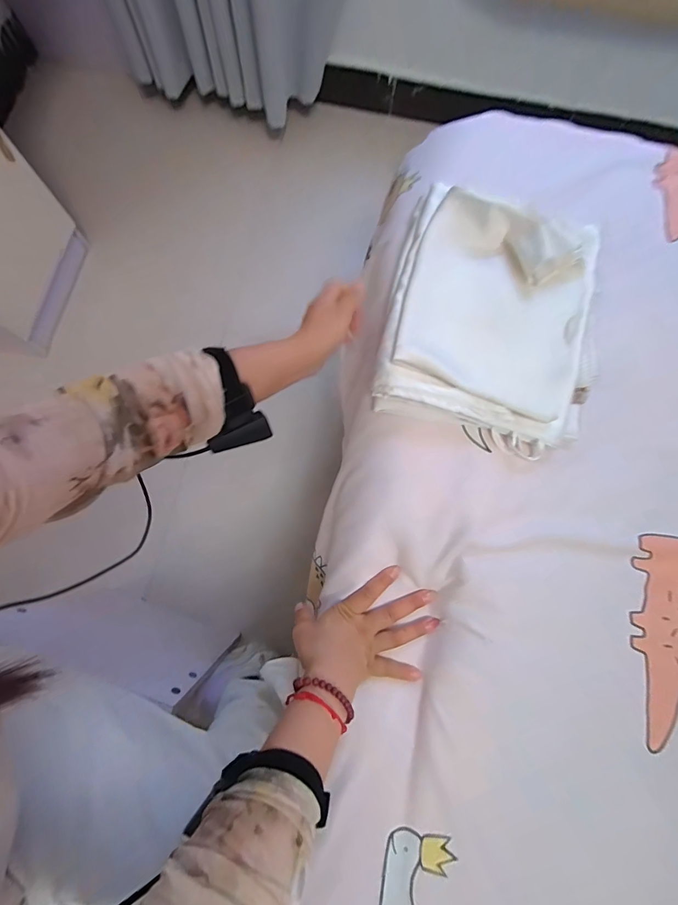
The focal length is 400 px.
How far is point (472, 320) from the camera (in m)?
0.41
